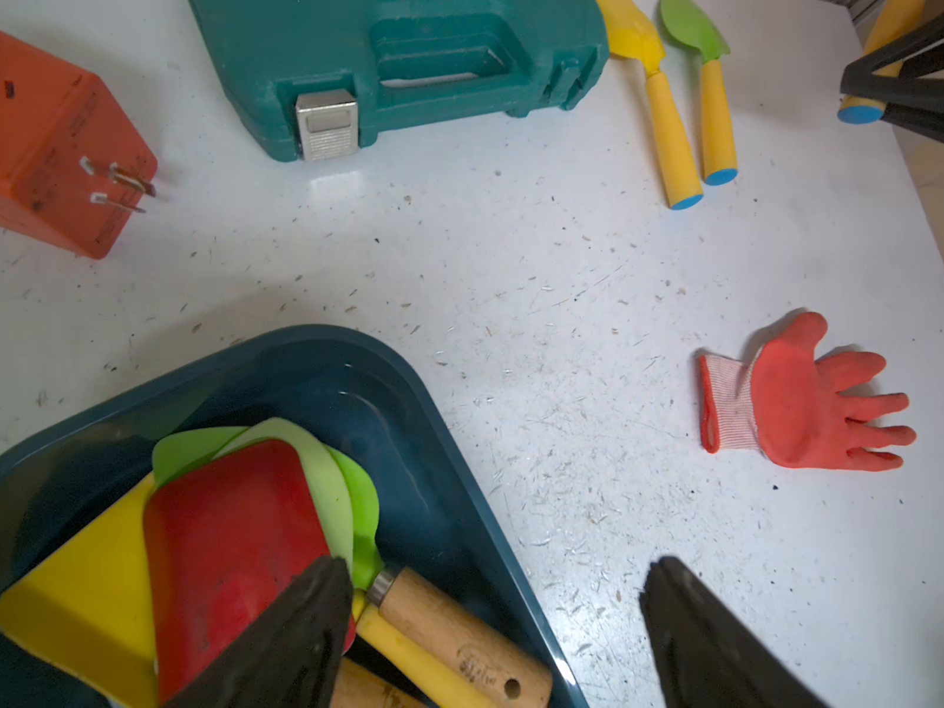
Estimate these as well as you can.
[INFO] claw tip to the red shovel at (x=234, y=540) distance: 12.5 centimetres.
